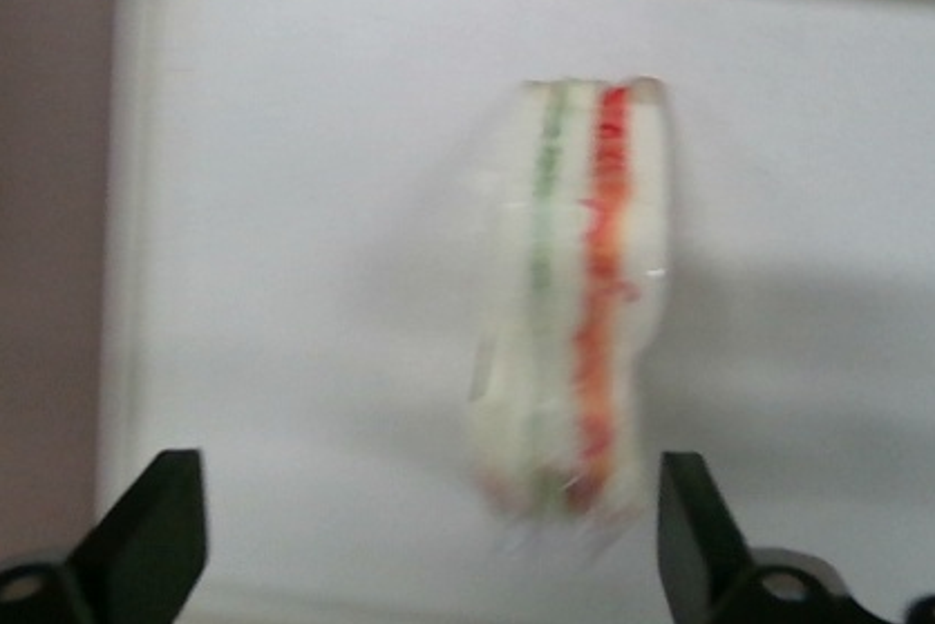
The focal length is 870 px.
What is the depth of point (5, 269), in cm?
32.7
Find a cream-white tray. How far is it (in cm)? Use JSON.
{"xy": [276, 206], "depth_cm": 31.4}
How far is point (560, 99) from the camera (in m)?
0.28
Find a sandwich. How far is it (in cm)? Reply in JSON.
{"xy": [575, 294], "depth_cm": 25.7}
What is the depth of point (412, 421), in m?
0.32
